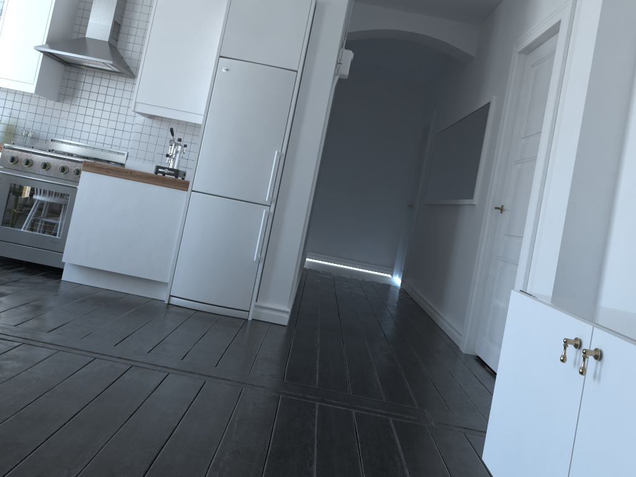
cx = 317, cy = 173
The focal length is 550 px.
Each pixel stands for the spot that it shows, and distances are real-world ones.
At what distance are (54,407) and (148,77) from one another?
284 cm

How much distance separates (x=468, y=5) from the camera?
5.39m

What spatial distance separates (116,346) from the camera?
2.76 meters

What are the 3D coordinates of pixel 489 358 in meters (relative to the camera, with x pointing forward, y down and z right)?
(3.80, 1.29, 1.19)

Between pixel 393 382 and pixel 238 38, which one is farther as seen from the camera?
pixel 238 38

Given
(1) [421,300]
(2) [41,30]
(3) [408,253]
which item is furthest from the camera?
(3) [408,253]

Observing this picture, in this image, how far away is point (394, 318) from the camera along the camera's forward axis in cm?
502

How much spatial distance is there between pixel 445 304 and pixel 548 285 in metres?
2.62

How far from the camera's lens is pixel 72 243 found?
391cm

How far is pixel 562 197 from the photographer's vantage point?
2.56 meters

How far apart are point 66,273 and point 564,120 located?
3.43 meters

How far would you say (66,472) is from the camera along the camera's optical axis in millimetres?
1582

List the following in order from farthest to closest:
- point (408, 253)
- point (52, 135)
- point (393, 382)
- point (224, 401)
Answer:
point (408, 253) → point (52, 135) → point (393, 382) → point (224, 401)

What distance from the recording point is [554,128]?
3313 millimetres

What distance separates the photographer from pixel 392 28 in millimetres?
5866

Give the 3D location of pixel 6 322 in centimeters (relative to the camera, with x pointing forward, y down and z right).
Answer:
(279, 76, -159)

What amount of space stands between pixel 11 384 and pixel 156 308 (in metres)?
1.57

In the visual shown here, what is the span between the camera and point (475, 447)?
2.36m

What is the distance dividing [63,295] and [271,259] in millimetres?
1379

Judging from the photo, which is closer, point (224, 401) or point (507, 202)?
point (224, 401)

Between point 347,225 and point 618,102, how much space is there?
6.41 metres

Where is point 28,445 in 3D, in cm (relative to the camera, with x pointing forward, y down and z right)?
(169, 84, -89)

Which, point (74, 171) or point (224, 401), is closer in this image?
point (224, 401)
